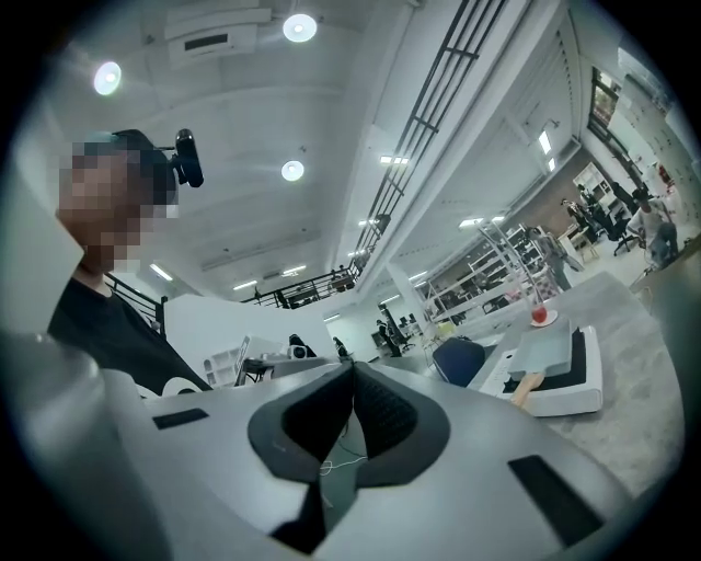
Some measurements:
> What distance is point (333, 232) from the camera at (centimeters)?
573.3 cm from the camera.
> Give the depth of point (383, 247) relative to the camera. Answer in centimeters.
Somewhere near 344.2 cm.
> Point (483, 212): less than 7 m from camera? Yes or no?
Yes.
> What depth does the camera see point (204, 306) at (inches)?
Around 119.3 in.
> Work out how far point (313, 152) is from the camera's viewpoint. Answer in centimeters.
Point (313, 152) sits about 324.0 cm away.
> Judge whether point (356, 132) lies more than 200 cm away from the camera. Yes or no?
Yes.
